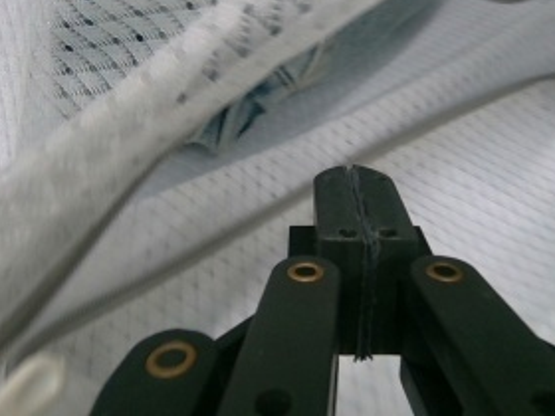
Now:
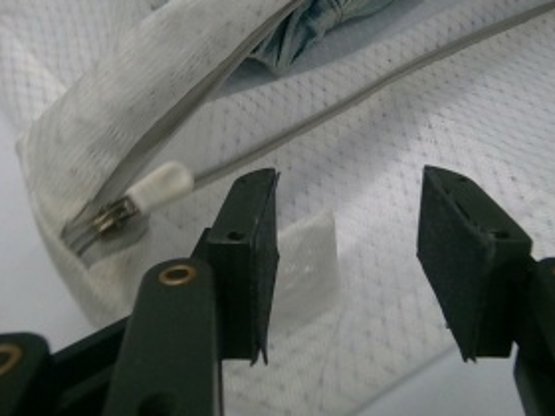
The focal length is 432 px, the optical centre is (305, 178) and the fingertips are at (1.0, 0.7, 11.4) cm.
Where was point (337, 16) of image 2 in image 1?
[291, 91]
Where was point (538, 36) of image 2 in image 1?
[508, 118]
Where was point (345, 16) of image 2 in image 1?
[301, 88]
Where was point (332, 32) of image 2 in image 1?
[285, 101]
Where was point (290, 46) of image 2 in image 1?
[233, 125]
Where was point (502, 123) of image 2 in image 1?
[467, 232]
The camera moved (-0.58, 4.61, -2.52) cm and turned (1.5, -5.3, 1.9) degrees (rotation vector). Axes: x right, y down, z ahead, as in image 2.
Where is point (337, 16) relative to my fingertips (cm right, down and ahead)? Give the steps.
Match in image 1: (291, 91)
Lens distortion: small
With the camera's turn undone = (291, 91) rotated by (-1.5, 5.3, -1.9) degrees = (328, 102)
Parallax in y = 102 - 16 = 86 px
Pixels from centre = 102 - 178 = -76 px
Depth = (focal length * move down - pixels from centre * move ahead) / parallax = (432 * 4.61 - (-76) * (-2.52)) / 86 = (1991.52 - 191.52) / 86 = 1800 / 86 = 20.9 cm
Right of the camera = (x - centre x) * depth / focal length = (337 - 305) * 20.9 / 432 = 1.5 cm
Down from the camera = (y - centre y) * depth / focal length = (16 - 178) * 20.9 / 432 = -7.8 cm
Offset = (right, down, depth) - fingertips = (1.5, -7.8, 20.9) - (1.0, 0.7, 11.4) = (0.5, -8.5, 9.5) cm
Between the fingers? no
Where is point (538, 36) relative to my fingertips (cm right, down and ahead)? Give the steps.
Match in image 1: (508, 118)
Lens distortion: small
With the camera's turn undone = (508, 118) rotated by (-1.5, 5.3, -1.9) degrees = (556, 119)
Parallax in y = 119 - 36 = 83 px
Pixels from centre = 119 - 178 = -59 px
Depth = (focal length * move down - pixels from centre * move ahead) / parallax = (432 * 4.61 - (-59) * (-2.52)) / 83 = (1991.52 - 148.68) / 83 = 1842.84 / 83 = 22.2 cm
Right of the camera ≈ 12.1 cm
Down from the camera ≈ -7.4 cm
Offset = (right, down, depth) - fingertips = (12.1, -7.4, 22.2) - (1.0, 0.7, 11.4) = (11.1, -8.1, 10.8) cm
Between the fingers? no
